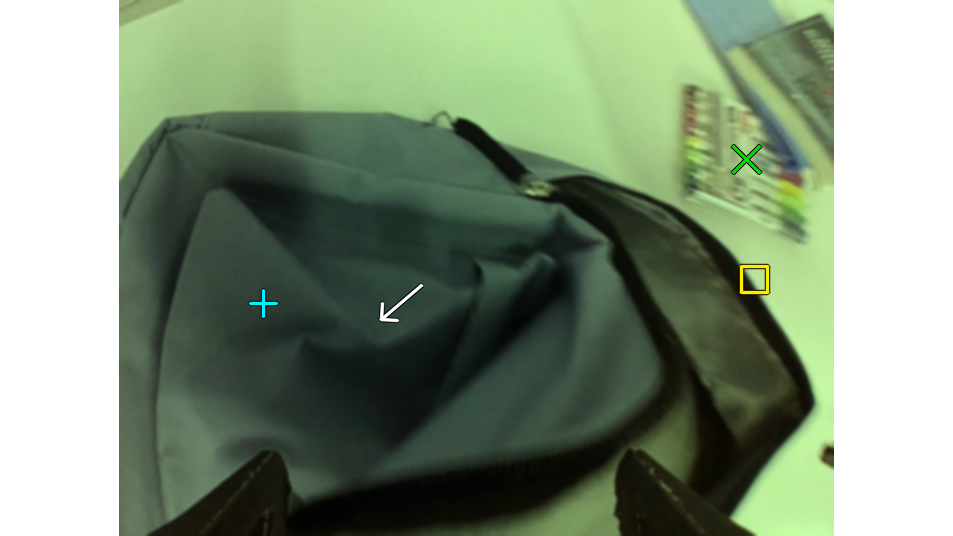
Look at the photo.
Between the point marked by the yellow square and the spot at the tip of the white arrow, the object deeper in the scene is the point marked by the yellow square.
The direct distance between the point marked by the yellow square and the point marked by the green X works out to 9.5cm.
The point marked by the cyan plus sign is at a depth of 18.0cm.
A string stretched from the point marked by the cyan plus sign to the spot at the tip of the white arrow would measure 5.8cm.
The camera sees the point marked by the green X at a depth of 28.2cm.
